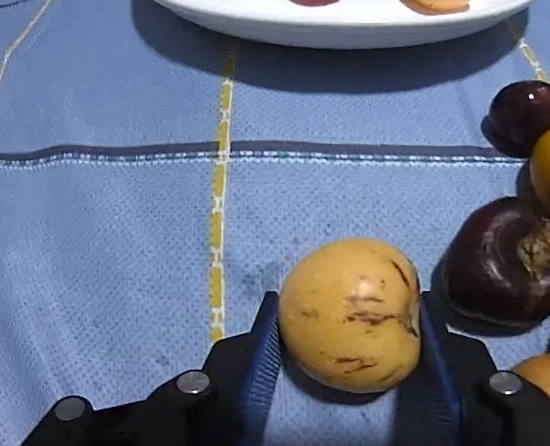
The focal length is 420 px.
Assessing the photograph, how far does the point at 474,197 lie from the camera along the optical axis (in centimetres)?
14.5

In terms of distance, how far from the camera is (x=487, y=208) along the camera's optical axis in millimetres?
120

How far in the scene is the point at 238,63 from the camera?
0.188m

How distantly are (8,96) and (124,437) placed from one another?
0.704 feet

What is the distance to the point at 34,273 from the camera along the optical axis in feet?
0.488

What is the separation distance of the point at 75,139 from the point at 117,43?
6.8 cm

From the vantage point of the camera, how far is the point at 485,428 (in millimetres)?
64

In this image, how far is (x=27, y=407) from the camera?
0.123 metres

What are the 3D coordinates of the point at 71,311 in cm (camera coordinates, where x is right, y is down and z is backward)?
(-7.7, 3.3, -14.1)

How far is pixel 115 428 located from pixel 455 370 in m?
0.074

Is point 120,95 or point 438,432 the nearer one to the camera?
point 438,432

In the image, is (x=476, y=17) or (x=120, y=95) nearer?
(x=476, y=17)

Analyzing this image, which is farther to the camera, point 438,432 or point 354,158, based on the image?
point 354,158

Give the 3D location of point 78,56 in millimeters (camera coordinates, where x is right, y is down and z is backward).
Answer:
(-117, -92, -209)

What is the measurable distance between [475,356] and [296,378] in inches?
2.30

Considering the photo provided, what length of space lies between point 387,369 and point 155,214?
0.103 metres

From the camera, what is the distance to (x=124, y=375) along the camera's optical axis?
0.422 ft

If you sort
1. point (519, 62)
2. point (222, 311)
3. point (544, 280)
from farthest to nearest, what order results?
point (519, 62) > point (222, 311) > point (544, 280)

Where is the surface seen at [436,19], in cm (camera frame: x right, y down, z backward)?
(6.1, -8.0, -14.1)

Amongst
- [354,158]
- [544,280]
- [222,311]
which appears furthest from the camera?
[354,158]

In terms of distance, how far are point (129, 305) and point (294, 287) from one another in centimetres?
6.8

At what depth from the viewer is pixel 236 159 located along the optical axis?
162 mm

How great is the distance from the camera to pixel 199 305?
0.452ft
